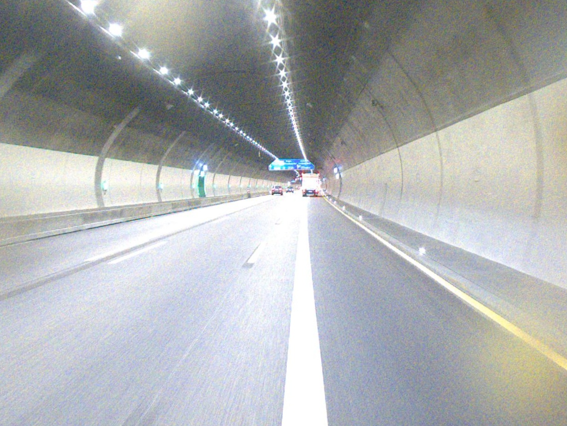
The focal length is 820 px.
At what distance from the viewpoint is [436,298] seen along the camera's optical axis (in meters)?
11.4

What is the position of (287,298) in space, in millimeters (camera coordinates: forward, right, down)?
(11339, 58, 1124)

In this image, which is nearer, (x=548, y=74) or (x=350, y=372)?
(x=350, y=372)

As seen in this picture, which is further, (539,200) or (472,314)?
(539,200)

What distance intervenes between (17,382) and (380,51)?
19707mm

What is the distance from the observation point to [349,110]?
43391mm

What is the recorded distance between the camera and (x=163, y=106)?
5441 centimetres

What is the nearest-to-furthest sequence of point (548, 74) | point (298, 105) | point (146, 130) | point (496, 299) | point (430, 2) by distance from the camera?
point (496, 299), point (548, 74), point (430, 2), point (146, 130), point (298, 105)

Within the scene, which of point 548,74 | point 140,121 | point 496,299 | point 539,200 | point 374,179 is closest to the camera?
point 496,299

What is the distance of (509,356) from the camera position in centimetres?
750

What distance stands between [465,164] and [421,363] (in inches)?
539

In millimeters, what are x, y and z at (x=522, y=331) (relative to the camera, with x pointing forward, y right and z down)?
(8895, 2618, 1230)

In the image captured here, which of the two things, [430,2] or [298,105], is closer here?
[430,2]

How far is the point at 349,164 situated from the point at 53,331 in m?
62.9

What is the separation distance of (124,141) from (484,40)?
4102 centimetres

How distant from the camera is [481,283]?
1247 centimetres

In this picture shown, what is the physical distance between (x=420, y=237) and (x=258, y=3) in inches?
435

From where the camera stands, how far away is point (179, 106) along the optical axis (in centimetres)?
5862

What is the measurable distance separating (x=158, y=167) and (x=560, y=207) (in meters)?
58.9

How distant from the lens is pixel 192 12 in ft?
108

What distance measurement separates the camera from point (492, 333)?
871 centimetres

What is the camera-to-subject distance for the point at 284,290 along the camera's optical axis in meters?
12.5

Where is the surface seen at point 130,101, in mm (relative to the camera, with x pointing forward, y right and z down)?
(47515, -8832, -6145)
